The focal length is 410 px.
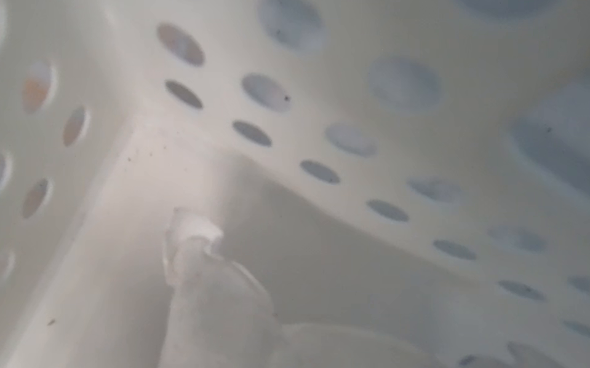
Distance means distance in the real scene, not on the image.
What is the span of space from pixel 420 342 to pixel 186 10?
81 mm

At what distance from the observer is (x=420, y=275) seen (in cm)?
10.1

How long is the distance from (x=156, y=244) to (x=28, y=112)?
4.2 cm

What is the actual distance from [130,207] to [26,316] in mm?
34

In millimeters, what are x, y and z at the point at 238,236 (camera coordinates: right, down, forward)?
(-14, 12, 97)

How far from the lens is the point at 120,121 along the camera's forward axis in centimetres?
9.0

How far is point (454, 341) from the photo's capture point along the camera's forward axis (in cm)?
10.0

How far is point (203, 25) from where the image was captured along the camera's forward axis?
0.060 metres

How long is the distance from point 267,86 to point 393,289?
0.186 feet

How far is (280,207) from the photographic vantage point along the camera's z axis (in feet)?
0.331

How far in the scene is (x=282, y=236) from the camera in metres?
0.100

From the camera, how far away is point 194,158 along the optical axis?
0.098m

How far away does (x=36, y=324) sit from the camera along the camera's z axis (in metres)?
0.084

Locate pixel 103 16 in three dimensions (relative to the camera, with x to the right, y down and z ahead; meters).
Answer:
(-0.031, -0.025, 0.066)

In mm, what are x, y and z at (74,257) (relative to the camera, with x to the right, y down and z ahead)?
(-52, 16, 88)

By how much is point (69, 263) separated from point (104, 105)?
0.036 meters

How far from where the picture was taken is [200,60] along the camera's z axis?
0.068m
